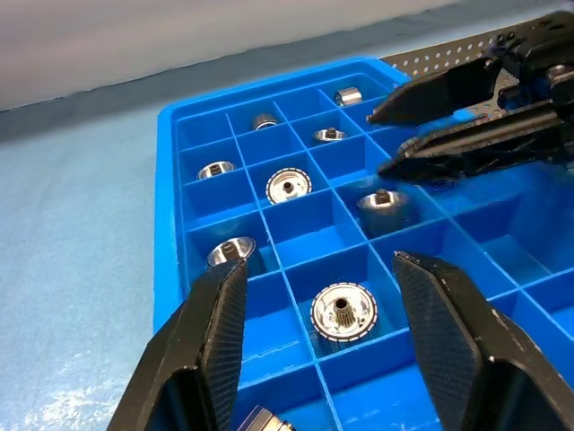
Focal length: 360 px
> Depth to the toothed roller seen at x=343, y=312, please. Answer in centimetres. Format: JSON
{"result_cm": 19.2}
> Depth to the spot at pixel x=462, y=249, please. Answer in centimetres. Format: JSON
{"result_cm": 21.0}
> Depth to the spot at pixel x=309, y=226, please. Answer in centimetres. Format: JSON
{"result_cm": 26.7}
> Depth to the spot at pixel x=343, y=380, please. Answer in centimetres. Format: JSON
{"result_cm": 17.7}
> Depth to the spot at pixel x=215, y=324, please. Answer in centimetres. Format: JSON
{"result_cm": 7.0}
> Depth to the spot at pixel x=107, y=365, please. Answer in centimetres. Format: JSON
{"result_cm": 21.7}
